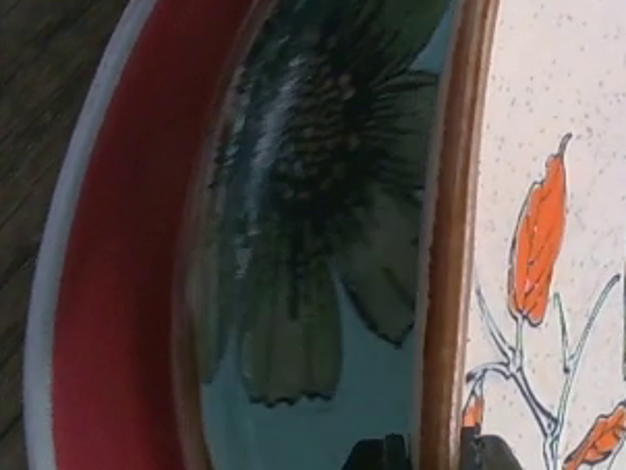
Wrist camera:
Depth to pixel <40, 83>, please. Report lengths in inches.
6 inches

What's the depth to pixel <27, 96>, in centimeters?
16 centimeters

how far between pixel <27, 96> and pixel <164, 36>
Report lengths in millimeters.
42 millimeters

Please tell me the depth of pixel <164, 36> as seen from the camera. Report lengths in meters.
0.13 meters

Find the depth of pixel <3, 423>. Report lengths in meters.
0.16 meters

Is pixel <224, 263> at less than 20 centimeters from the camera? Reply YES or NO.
YES

